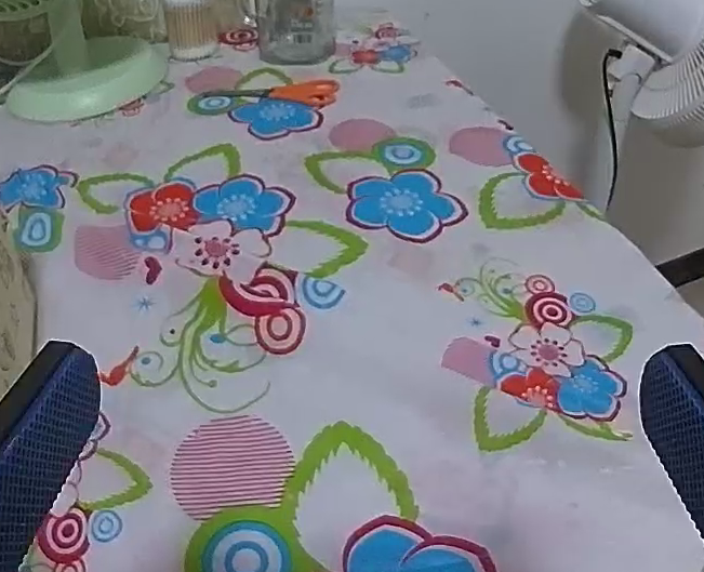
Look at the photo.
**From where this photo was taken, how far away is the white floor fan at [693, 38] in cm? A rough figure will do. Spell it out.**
sixty-nine centimetres

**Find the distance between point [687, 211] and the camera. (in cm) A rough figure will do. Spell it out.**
one hundred twenty-three centimetres

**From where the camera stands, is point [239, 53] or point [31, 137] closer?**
point [31, 137]

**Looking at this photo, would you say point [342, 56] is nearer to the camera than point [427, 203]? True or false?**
false

